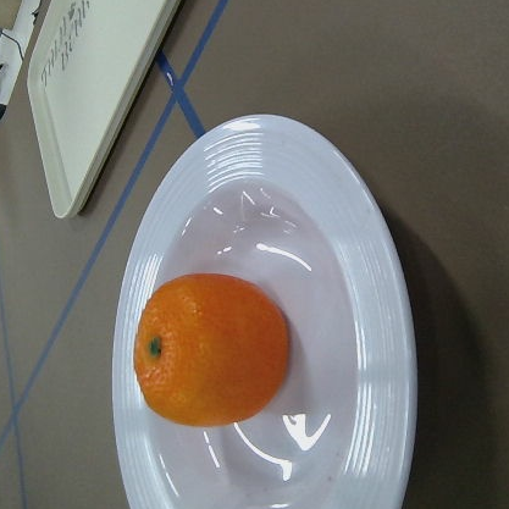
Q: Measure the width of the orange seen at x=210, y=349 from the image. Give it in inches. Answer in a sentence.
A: The orange seen at x=210, y=349 is approximately 2.7 in in width.
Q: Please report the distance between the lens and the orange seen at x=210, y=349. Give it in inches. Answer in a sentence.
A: The orange seen at x=210, y=349 appears at a camera distance of 9.1 in.
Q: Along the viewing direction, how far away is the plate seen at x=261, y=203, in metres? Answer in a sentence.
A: The depth of the plate seen at x=261, y=203 is 0.264 m.
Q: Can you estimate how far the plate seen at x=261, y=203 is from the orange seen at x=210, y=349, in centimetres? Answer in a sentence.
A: The Euclidean distance from the orange seen at x=210, y=349 to the plate seen at x=261, y=203 measures 7.2 cm.
